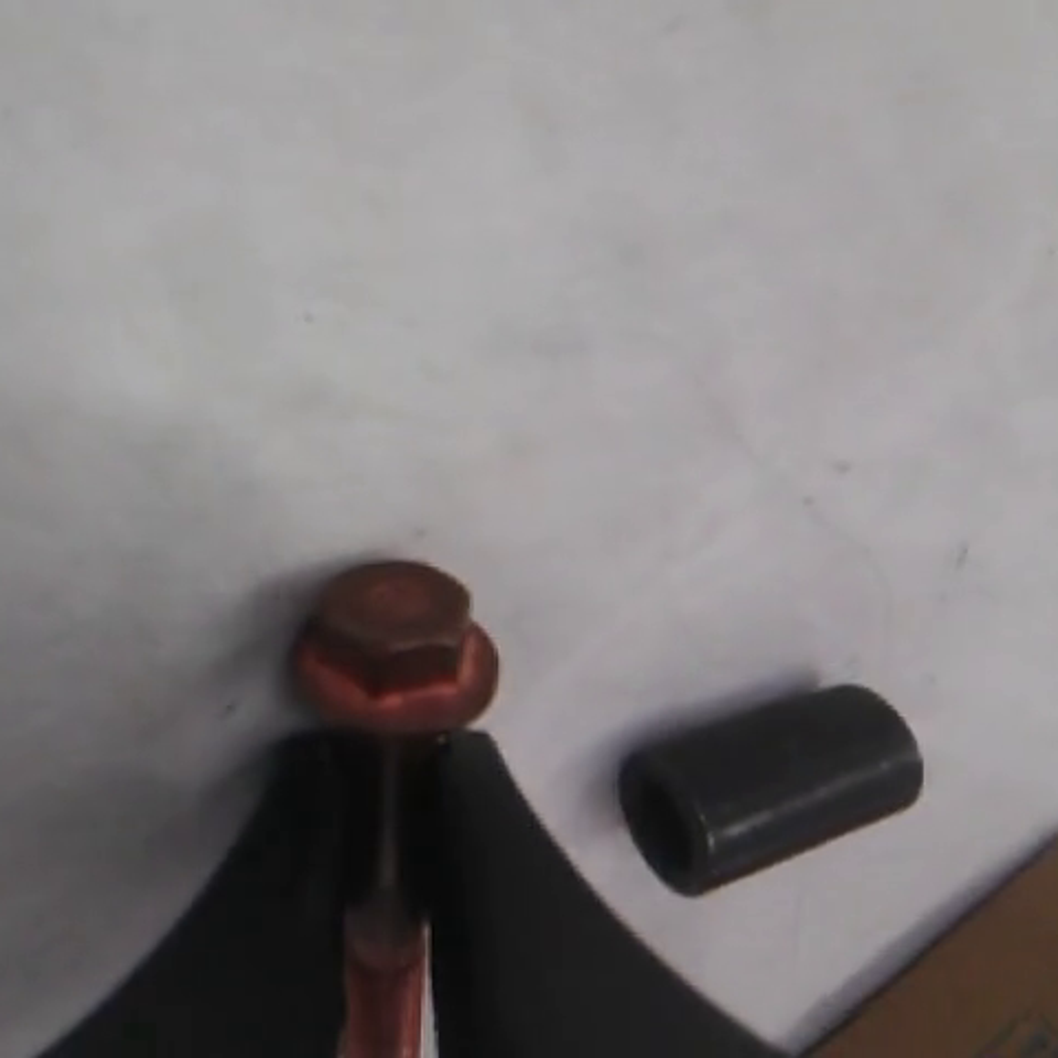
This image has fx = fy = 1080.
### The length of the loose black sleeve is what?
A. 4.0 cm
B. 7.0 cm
A

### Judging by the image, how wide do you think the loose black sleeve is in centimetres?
2.0 cm

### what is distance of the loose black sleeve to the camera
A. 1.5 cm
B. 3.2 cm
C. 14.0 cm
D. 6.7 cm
C

